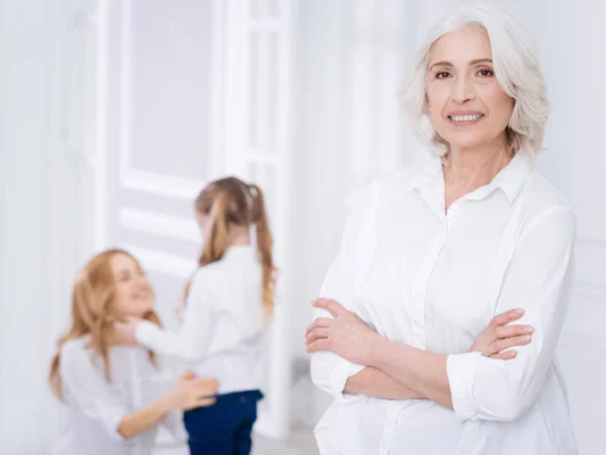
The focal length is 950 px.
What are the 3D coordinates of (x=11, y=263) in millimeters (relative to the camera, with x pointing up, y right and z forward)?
(-146, -1188, 3859)

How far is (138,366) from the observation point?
11.1ft

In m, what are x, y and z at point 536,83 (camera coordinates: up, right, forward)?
(0.26, 0.43, 1.74)

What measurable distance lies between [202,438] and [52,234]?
126 cm

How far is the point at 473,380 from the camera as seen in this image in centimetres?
167

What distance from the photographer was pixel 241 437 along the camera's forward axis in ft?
10.6

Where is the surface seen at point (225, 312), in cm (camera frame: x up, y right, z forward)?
(-30, -27, 331)

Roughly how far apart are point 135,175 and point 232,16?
36.4 inches

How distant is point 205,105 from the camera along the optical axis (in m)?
4.53

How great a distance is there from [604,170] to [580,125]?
0.54ft

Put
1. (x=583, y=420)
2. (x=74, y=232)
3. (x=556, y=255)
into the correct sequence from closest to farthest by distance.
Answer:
(x=556, y=255)
(x=583, y=420)
(x=74, y=232)

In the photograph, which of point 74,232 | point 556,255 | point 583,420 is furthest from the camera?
point 74,232

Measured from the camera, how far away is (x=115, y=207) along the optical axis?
165 inches

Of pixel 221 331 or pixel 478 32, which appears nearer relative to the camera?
pixel 478 32

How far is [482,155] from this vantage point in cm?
183

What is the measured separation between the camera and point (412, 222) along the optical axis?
186 cm

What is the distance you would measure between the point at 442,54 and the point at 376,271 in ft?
1.42

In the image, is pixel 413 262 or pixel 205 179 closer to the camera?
pixel 413 262

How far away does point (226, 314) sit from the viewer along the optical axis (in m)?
3.31

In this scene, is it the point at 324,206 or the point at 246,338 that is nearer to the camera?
the point at 246,338

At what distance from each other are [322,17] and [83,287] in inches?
67.1

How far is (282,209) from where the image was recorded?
399 cm

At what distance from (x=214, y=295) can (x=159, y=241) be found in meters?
1.17
